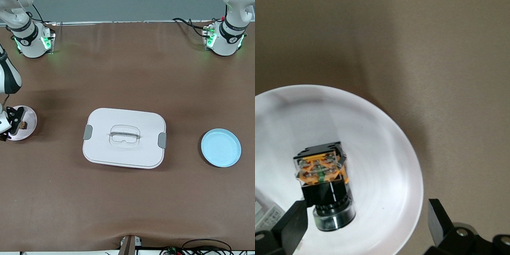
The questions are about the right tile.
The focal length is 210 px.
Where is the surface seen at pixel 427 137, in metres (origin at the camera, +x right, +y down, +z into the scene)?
(0.041, 0.009, 0.185)

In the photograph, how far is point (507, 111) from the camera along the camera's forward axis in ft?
0.594

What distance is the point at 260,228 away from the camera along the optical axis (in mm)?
165

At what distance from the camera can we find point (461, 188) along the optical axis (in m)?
0.197

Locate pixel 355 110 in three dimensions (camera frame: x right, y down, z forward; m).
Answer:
(-0.023, -0.014, 0.173)

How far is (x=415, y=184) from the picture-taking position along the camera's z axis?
0.180 meters

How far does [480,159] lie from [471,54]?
9.4cm

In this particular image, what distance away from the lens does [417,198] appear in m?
0.179

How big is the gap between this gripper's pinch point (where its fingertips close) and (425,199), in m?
0.065

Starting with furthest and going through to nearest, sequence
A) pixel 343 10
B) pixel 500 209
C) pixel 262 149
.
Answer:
pixel 500 209 > pixel 262 149 > pixel 343 10

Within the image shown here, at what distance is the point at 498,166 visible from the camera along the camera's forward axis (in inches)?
7.57

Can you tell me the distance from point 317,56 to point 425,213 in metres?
0.176

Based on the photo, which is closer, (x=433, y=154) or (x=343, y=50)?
(x=343, y=50)

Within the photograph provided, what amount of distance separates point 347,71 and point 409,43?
55mm

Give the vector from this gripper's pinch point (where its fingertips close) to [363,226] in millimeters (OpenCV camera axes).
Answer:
(-7, 37, 38)

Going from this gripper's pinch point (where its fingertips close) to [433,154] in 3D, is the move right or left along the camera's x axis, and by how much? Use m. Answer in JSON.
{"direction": "right", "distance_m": 0.059}

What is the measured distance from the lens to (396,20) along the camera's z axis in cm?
16.2

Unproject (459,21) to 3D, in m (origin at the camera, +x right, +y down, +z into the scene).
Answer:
(0.062, -0.085, 0.164)

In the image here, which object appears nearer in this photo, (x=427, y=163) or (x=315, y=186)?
(x=315, y=186)

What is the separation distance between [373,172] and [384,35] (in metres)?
0.118

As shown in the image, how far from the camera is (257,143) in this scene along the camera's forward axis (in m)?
0.180

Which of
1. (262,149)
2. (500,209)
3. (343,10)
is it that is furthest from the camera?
(500,209)

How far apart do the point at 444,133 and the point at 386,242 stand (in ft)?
0.386

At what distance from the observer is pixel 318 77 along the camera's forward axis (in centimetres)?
17.1

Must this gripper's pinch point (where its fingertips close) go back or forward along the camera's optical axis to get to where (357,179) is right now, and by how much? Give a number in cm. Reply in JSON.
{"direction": "forward", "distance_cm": 2.7}

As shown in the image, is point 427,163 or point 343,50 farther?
point 427,163

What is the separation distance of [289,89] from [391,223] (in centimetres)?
15.2
